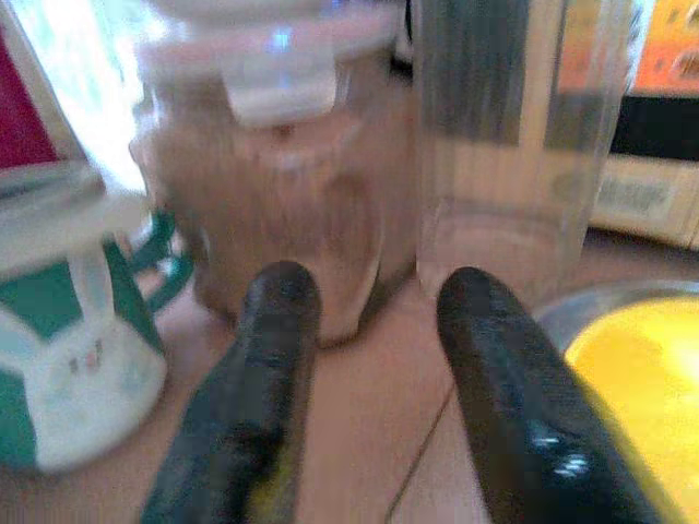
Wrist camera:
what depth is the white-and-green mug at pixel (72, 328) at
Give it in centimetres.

About 15.1 cm from the camera.

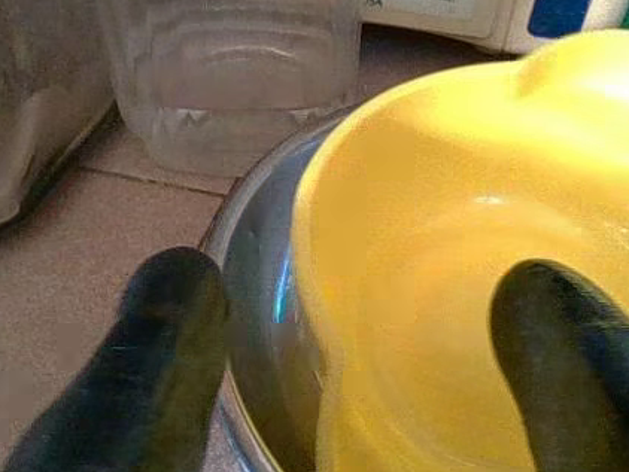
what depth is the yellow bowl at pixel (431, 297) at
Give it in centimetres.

About 15.3 cm from the camera.

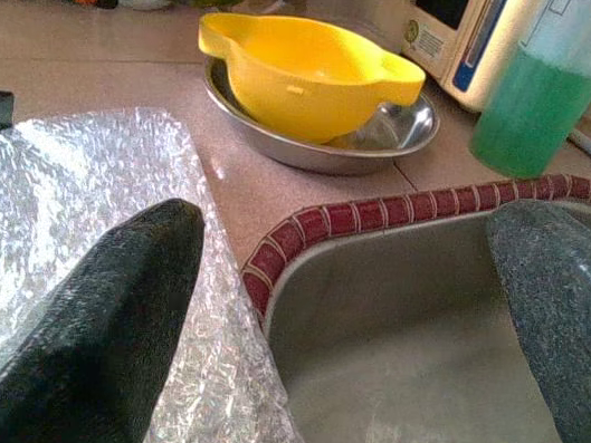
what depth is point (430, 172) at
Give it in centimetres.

About 30.5 cm from the camera.

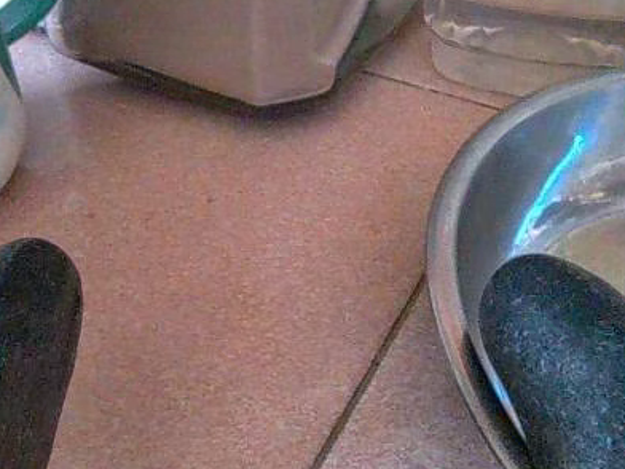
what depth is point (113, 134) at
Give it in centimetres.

About 20.0 cm from the camera.

